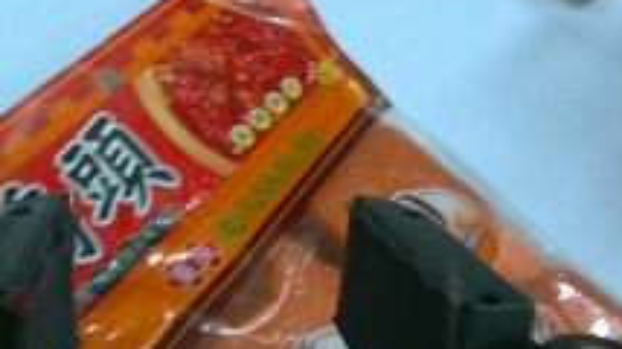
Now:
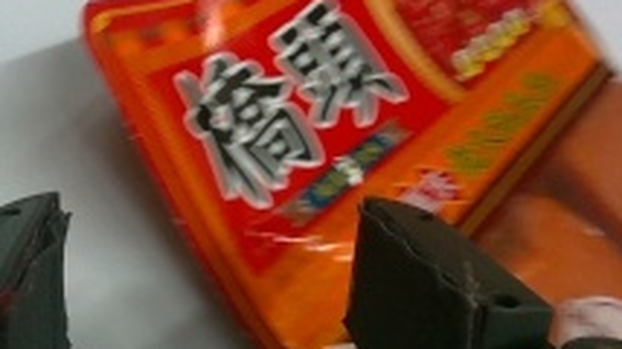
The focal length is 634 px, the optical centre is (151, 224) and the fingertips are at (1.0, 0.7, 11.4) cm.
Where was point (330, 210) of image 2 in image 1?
[104, 295]
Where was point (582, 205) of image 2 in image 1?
[328, 250]
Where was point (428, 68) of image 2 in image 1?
[203, 150]
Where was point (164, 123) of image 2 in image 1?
out of view
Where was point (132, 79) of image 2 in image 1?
out of view
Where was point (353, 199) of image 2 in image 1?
[125, 282]
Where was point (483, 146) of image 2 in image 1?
[247, 212]
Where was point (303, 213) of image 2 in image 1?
[83, 301]
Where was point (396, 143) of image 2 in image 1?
[169, 225]
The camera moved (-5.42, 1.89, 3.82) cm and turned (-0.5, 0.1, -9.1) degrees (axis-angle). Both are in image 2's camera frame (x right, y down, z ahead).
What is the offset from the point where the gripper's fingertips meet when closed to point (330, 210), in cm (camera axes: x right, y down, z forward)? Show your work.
In image 1: (104, 295)
Lens distortion: small
Corrected for the turn = (104, 295) rotated by (0.5, -0.1, 9.1) degrees = (93, 281)
Parallax in x = 93 - 330 = -237 px
Pixels from centre = 93 - 151 = -58 px
Depth = (focal length * move right - pixels from centre * move ahead) / parallax = (634 * (-5.42) - (-58) * 3.82) / (-237) = (-3436.28 - (-221.56)) / (-237) = -3214.72 / (-237) = 13.6 cm
Right of the camera = (x - centre x) * depth / focal length = (330 - 151) * 13.6 / 634 = 3.8 cm
Down from the camera = (y - centre y) * depth / focal length = (210 - 224) * 13.6 / 634 = -0.3 cm
Offset = (right, down, depth) - fingertips = (3.8, -0.3, 13.6) - (1.0, 0.7, 11.4) = (2.8, -1.0, 2.2) cm
Between the fingers? no
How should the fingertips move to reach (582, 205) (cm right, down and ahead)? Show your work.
In image 1: (328, 250)
Lens distortion: small
Corrected for the turn = (328, 250) rotated by (0.5, -0.1, 9.1) degrees = (321, 272)
Parallax in x = 321 - 582 = -261 px
Pixels from centre = 321 - 151 = 170 px
Depth = (focal length * move right - pixels from centre * move ahead) / parallax = (634 * (-5.42) - 170 * 3.82) / (-261) = (-3436.28 - 649.4) / (-261) = -4085.68 / (-261) = 15.7 cm
Right of the camera = (x - centre x) * depth / focal length = (582 - 151) * 15.7 / 634 = 10.7 cm
Down from the camera = (y - centre y) * depth / focal length = (205 - 224) * 15.7 / 634 = -0.5 cm
Offset = (right, down, depth) - fingertips = (10.7, -0.5, 15.7) - (1.0, 0.7, 11.4) = (9.7, -1.2, 4.3) cm
Between the fingers? no
